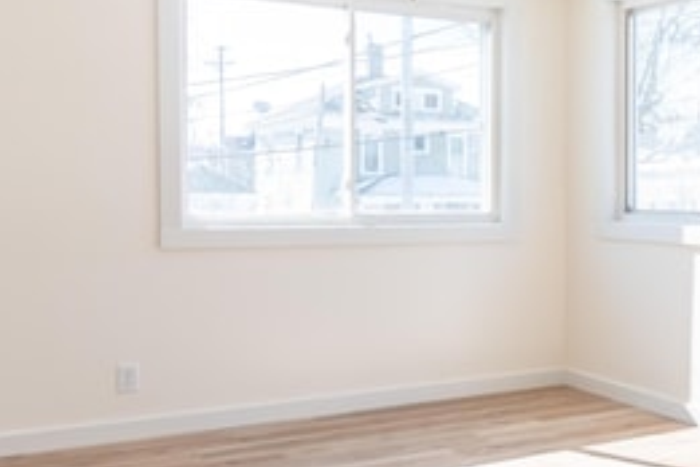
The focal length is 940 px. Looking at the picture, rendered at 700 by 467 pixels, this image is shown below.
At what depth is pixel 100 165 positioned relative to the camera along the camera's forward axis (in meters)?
4.43

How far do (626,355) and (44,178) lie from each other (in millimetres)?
2892

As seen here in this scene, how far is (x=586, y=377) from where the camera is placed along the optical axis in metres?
5.15

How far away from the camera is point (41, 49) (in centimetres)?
431

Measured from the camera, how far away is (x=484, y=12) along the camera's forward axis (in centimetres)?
510

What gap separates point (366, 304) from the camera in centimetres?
490

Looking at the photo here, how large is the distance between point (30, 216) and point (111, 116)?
53 centimetres

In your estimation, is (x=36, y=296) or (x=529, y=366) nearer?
(x=36, y=296)

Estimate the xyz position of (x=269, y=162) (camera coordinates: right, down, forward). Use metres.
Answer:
(-0.38, -0.36, 4.83)

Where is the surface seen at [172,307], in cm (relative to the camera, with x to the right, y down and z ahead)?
(-77, 32, 458)

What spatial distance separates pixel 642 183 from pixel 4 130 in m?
3.01

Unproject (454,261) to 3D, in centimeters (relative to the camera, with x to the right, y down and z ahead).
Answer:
(57, 15, 509)

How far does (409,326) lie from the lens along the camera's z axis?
4.99m

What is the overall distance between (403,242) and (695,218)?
4.94 feet

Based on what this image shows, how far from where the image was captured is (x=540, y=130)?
521cm

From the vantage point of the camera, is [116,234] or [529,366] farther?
[529,366]

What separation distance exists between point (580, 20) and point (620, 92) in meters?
0.52

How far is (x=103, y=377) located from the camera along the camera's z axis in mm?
4503

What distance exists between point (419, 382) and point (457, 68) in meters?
1.70

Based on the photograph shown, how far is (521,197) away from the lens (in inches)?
204

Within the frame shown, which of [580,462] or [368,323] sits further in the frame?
[368,323]
